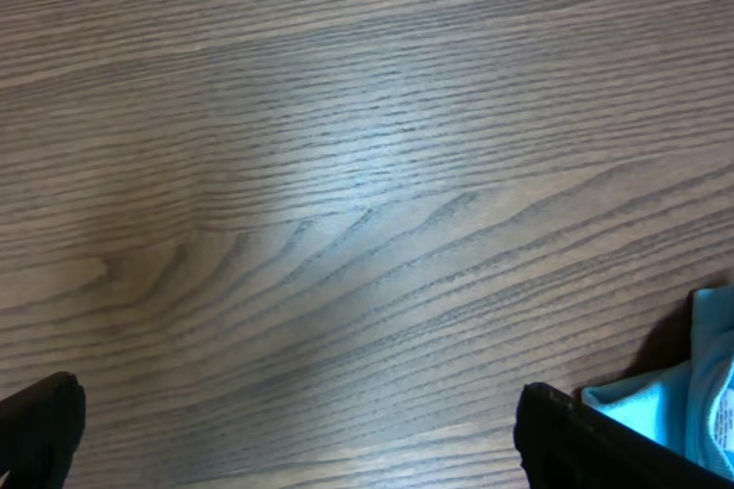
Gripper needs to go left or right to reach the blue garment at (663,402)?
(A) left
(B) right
(B) right
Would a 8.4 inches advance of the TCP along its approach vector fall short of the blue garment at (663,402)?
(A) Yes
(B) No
(B) No
